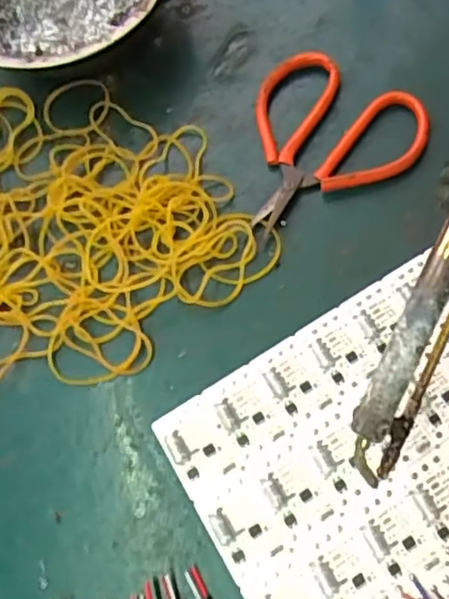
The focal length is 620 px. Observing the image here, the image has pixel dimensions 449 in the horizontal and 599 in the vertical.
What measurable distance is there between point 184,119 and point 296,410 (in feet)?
0.579

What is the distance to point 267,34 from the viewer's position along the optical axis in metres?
0.363

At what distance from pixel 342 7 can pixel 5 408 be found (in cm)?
28.6

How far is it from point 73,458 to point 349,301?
144 millimetres

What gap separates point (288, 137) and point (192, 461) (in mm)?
176

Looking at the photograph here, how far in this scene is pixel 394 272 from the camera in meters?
0.296

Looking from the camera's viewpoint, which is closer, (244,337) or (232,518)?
(232,518)

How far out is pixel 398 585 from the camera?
0.245 meters

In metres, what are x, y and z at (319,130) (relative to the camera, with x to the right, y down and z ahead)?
(0.053, -0.093, 0.334)

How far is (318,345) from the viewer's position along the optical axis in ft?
0.950

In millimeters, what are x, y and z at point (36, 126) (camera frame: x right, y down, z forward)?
(-100, -97, 368)

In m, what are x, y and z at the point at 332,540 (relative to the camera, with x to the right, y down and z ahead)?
(0.047, 0.101, 0.257)

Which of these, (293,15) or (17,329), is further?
(293,15)

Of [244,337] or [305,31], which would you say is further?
[305,31]

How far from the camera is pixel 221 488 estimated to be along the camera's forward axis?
0.275 meters

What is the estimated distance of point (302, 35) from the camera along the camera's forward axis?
36.0 centimetres

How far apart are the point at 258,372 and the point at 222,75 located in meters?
0.177

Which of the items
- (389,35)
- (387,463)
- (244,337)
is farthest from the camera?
(389,35)

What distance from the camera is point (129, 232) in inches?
12.77

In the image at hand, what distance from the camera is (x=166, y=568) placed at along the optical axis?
268 mm

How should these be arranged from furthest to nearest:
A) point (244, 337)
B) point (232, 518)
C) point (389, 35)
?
point (389, 35), point (244, 337), point (232, 518)

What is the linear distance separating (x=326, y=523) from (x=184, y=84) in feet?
0.816

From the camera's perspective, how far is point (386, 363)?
0.208 metres
